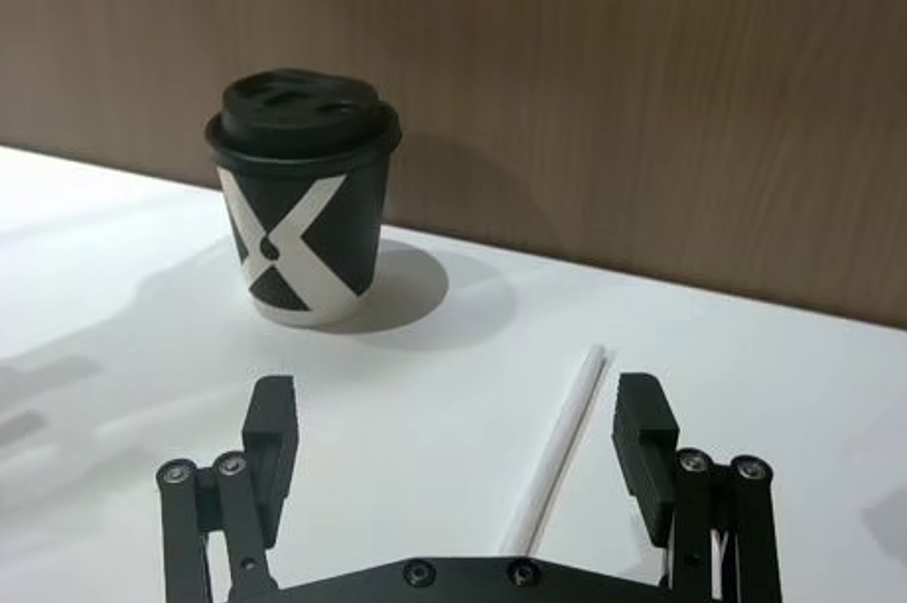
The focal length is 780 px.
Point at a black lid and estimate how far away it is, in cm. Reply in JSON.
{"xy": [279, 115], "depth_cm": 34.1}
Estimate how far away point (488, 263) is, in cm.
43.8
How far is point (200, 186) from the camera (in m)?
0.525
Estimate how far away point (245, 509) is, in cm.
14.4
